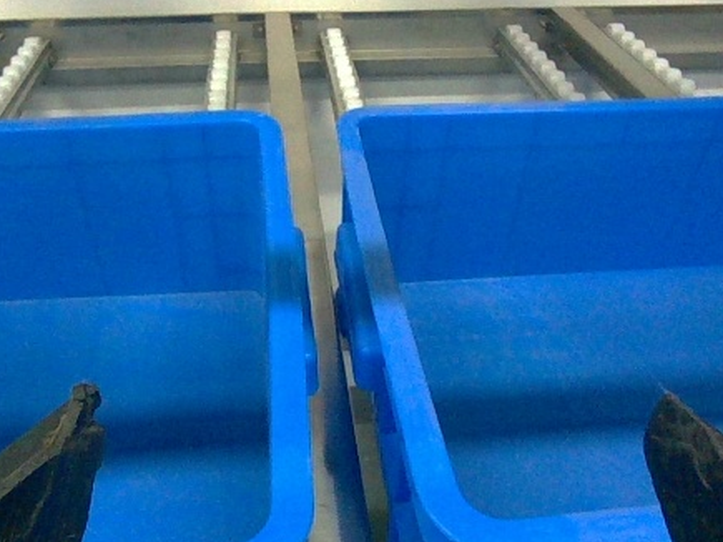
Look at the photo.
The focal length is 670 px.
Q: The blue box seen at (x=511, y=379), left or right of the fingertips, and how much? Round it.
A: 13 cm right
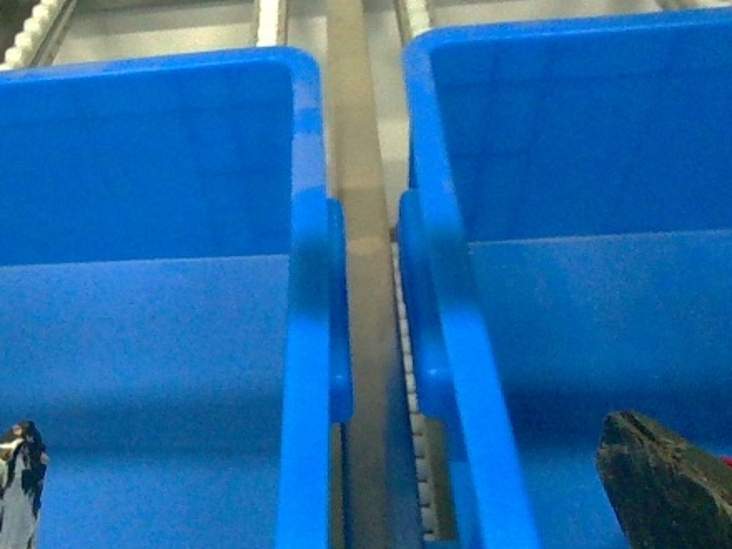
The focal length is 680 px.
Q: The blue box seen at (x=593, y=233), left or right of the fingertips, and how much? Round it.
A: 21 cm right
